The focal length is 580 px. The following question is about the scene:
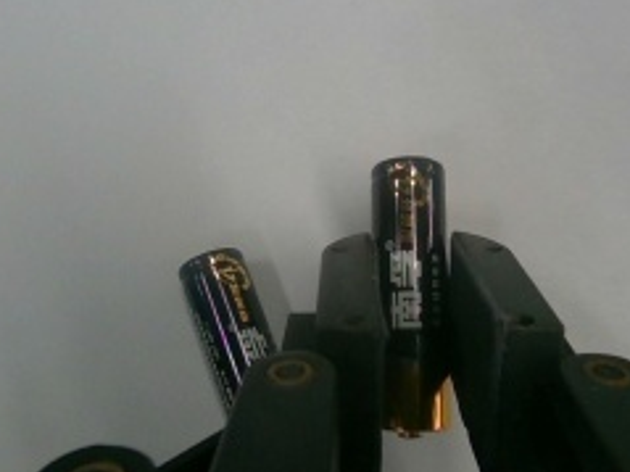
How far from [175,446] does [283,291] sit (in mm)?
40

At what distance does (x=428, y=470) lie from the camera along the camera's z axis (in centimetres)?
11.6

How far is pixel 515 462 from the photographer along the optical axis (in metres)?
0.072

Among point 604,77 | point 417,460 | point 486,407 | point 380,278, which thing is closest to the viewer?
point 486,407

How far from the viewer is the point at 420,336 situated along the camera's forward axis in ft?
0.299

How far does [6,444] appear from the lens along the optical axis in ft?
0.409

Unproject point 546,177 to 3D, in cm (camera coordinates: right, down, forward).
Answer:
(5.5, -1.4, 13.1)

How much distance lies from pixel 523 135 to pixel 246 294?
0.075 m

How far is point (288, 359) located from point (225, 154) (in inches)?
3.08

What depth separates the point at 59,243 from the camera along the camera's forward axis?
13.6cm

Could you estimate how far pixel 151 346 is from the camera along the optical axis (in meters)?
0.128

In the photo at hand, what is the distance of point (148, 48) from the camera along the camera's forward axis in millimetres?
149

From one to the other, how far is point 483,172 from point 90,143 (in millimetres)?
94

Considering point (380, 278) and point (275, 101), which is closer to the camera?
point (380, 278)

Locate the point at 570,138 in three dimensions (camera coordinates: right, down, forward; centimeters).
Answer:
(6.1, -2.3, 13.4)

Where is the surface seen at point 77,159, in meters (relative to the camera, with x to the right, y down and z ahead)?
(-0.056, -0.018, 0.142)

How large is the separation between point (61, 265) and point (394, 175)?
8.3cm

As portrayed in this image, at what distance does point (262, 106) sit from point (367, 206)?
3.6 centimetres

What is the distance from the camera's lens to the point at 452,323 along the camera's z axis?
92mm

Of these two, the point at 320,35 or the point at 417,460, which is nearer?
the point at 417,460

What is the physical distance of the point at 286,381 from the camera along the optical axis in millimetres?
68

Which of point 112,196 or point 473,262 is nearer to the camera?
point 473,262

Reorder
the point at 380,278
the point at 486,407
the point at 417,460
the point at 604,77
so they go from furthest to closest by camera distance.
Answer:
the point at 604,77, the point at 417,460, the point at 380,278, the point at 486,407
